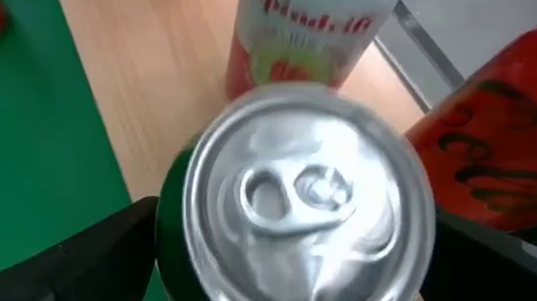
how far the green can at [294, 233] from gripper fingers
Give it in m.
0.04

